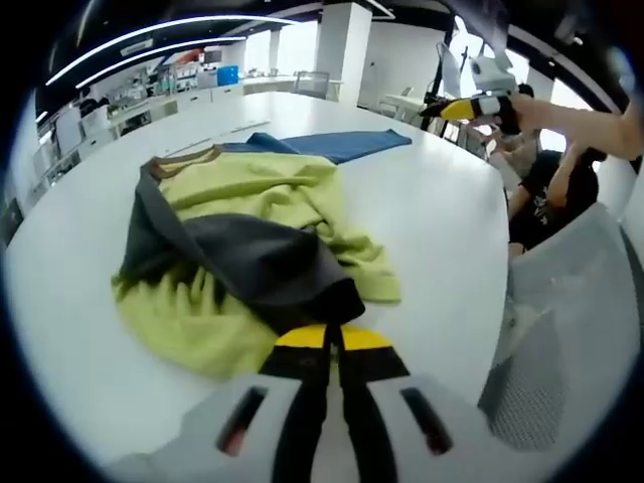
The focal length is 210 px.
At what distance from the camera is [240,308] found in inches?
4.64

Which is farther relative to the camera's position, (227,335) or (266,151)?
(266,151)

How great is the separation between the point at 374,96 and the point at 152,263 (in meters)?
5.472

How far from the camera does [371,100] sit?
4.355 meters

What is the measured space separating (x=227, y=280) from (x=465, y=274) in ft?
0.700

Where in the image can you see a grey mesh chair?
(564,332)

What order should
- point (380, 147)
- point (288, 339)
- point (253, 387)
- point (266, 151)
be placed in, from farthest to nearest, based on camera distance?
point (380, 147) → point (266, 151) → point (288, 339) → point (253, 387)

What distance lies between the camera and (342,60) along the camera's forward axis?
123.53 inches

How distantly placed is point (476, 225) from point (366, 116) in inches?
21.68

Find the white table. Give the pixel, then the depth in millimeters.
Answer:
(443, 221), 246 millimeters

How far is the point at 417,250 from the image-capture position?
0.667 ft

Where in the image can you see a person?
(538, 171)

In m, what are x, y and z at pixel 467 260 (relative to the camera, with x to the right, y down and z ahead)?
(0.153, 0.028, 0.202)

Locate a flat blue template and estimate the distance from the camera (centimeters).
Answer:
[332, 144], 38.1 centimeters

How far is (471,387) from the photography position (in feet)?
0.339

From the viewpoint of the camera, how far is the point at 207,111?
599 mm

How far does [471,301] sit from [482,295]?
20 mm

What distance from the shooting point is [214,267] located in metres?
0.113

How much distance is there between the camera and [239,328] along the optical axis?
108mm

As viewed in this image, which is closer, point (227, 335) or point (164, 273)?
point (227, 335)

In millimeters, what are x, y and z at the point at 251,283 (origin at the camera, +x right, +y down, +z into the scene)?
(-44, 26, 108)
